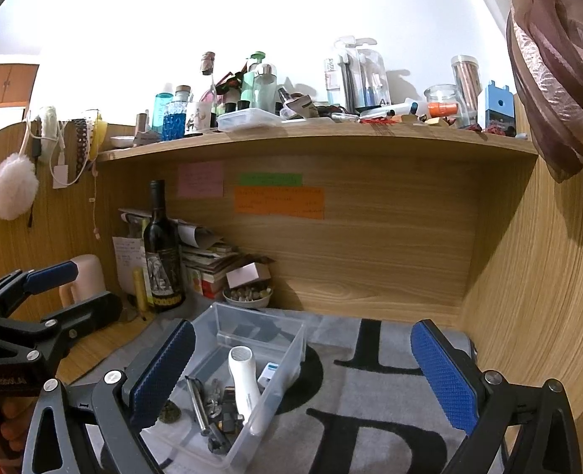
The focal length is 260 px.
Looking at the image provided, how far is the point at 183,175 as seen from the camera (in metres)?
0.606

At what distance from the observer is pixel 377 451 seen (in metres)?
0.201

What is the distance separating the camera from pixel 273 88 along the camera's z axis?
0.398m

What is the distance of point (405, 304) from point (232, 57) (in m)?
0.712

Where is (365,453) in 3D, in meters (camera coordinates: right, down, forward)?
(0.079, 0.236, 0.201)

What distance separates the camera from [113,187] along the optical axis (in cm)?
49.5

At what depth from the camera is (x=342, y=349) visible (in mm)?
402

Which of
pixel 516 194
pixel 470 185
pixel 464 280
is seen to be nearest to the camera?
pixel 516 194

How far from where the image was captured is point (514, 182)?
0.840ft

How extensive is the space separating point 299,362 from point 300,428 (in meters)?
0.120

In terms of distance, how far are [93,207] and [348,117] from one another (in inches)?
20.97

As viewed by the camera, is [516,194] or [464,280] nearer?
[516,194]

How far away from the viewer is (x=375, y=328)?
0.451 m

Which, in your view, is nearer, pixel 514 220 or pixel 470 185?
pixel 514 220

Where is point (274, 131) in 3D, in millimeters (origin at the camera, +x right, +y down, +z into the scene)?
(-21, -128, 293)

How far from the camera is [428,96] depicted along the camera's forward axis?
1.046 ft

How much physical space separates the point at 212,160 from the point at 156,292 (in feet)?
1.040

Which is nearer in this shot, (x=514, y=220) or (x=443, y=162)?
(x=514, y=220)

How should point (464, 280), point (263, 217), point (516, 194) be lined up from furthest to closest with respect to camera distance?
point (263, 217) → point (464, 280) → point (516, 194)

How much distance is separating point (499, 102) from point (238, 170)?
517 millimetres

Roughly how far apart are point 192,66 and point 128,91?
1.041 ft

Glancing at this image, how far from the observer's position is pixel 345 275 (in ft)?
1.716

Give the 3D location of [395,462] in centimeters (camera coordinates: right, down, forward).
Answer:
(11.0, 24.0, 17.9)
